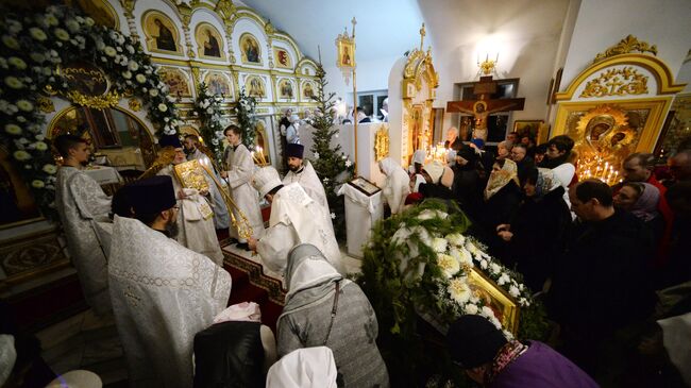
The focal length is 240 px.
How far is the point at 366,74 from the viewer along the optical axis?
13625 mm

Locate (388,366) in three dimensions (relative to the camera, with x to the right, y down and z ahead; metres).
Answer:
(0.43, 1.72, 2.36)

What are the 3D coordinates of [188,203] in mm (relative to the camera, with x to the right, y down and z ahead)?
(-2463, 150, 3711)

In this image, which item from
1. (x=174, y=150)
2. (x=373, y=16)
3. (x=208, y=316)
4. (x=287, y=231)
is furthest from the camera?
(x=373, y=16)

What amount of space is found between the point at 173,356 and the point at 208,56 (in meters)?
10.5

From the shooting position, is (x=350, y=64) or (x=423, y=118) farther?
(x=423, y=118)

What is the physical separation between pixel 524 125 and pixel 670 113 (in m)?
3.13

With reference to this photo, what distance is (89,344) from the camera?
313 cm

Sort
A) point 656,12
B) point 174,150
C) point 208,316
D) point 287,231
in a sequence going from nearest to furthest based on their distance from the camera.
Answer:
point 208,316
point 287,231
point 174,150
point 656,12

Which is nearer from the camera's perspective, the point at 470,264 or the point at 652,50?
the point at 470,264

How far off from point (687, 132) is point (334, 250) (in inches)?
403

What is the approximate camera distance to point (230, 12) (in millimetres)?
9508

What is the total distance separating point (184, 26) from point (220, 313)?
1038 centimetres

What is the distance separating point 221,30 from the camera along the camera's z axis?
30.9 ft

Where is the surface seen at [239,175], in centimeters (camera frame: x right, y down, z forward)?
(-209, -36, 467)

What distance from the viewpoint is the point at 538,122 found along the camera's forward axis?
8047 mm

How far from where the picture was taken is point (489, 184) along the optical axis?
11.6 ft

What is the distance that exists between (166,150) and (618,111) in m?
9.08

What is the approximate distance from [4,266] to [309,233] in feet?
19.0

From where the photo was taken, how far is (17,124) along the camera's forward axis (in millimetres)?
4250

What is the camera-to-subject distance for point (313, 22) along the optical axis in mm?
11133

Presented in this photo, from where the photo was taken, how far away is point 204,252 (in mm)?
3830

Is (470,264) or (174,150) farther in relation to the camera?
(174,150)
